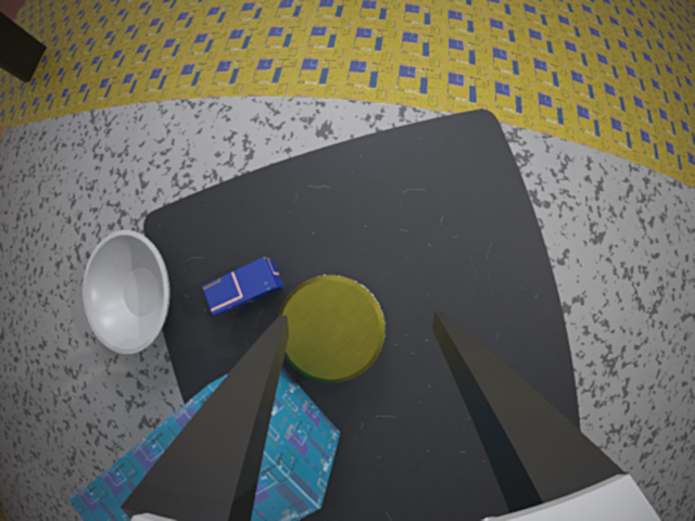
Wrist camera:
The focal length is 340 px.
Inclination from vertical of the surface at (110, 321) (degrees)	44
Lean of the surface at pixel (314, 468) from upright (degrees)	0
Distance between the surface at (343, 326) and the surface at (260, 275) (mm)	80
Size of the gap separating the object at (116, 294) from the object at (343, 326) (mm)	102
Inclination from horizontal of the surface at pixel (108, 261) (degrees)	48
